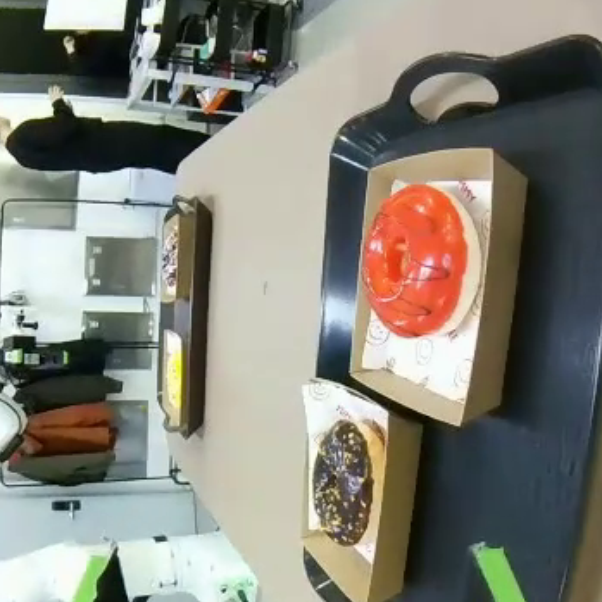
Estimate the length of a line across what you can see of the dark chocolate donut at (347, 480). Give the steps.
Real size: about 9.5 cm
Opposite edges: (343, 420), (343, 545)
Size in pixels = 545 - 420 = 125 px
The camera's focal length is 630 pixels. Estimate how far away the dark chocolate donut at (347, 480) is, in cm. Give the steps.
Distance from the camera = focal length * real size / size in pixels = 630 * 9.5 / 125 = 47.9 cm
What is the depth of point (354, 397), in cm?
44.2
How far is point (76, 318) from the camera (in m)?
4.33
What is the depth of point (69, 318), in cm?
432.2
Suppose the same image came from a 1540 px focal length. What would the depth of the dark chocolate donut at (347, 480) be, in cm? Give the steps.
Distance from the camera = focal length * real size / size in pixels = 1540 * 9.5 / 125 = 117.0 cm
